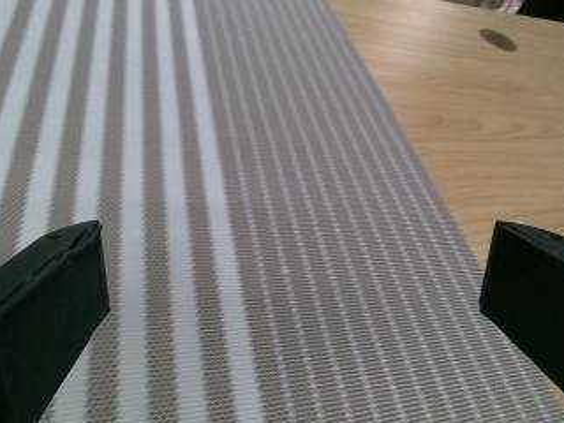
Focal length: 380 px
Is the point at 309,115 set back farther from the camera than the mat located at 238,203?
yes
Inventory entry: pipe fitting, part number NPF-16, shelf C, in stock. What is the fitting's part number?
The part number is NPF-16.
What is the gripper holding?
The gripper isn't holding anything.
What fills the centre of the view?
A striped woven mat
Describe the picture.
A grey and white striped mat lies on a light wooden surface, with two dark gripper fingers at the sides.
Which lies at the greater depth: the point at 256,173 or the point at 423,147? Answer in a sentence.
The more distant is the point at 423,147.
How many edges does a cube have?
Twelve edges
